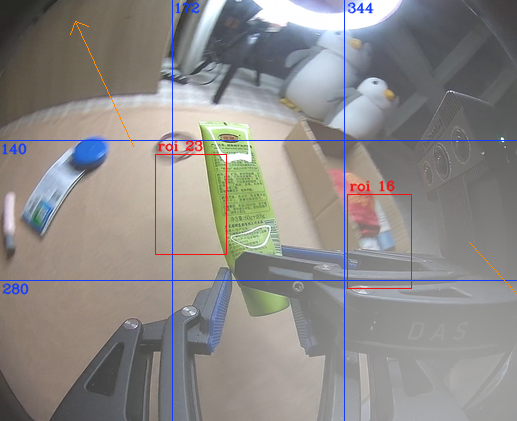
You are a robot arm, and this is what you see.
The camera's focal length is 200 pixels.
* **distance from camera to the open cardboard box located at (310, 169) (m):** 0.269
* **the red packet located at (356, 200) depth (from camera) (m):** 0.257
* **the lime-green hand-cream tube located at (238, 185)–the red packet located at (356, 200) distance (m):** 0.194
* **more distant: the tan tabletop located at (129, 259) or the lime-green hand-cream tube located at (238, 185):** tan tabletop
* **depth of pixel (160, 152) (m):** 0.222
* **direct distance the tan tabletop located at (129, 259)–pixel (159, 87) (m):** 0.324
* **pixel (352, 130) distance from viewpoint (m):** 0.355
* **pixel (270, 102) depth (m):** 0.409
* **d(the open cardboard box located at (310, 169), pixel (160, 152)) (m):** 0.206
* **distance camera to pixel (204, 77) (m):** 0.348
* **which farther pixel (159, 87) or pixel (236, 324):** pixel (159, 87)
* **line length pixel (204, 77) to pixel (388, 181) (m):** 0.573
